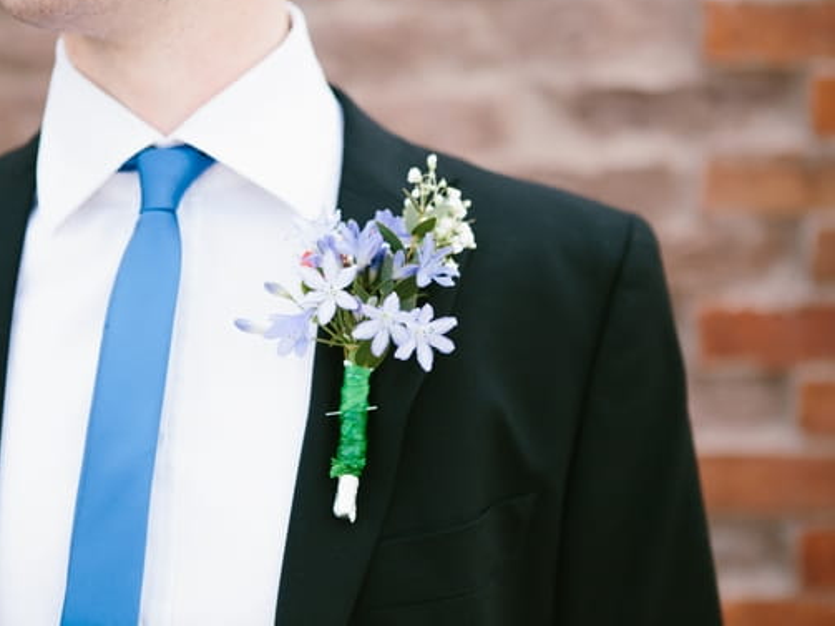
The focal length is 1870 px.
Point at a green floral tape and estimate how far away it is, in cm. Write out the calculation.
Position in the image: (352, 422)
Edge pixels: (346, 475), (357, 366)
Size in pixels = √((357 − 346)² + (475 − 366)²) = 110 px
Physical size ≈ 4.5 cm
Distance = focal length × physical size / size in pixels = 1870 × 4.5 / 110 = 76.5 cm
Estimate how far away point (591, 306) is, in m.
0.834
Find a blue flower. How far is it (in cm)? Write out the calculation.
Position in the image: (329, 288)
Edge pixels: (326, 324), (329, 251)
Size in pixels = √((329 − 326)² + (324 − 251)²) = 73 px
Physical size ≈ 2.8 cm
Distance = focal length × physical size / size in pixels = 1870 × 2.8 / 73 = 71.7 cm
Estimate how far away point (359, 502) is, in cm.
77.2
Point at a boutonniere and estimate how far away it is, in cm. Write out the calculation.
Position in the image: (374, 301)
Edge pixels: (334, 513), (430, 155)
Size in pixels = √((430 − 334)² + (513 − 155)²) = 371 px
Physical size ≈ 14.8 cm
Distance = focal length × physical size / size in pixels = 1870 × 14.8 / 371 = 74.6 cm
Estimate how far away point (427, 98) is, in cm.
105.3
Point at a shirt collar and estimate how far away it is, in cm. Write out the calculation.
Position in the image: (226, 128)
Edge pixels: (40, 145), (339, 118)
Size in pixels = √((339 − 40)² + (145 − 118)²) = 300 px
Physical size ≈ 13.1 cm
Distance = focal length × physical size / size in pixels = 1870 × 13.1 / 300 = 81.7 cm
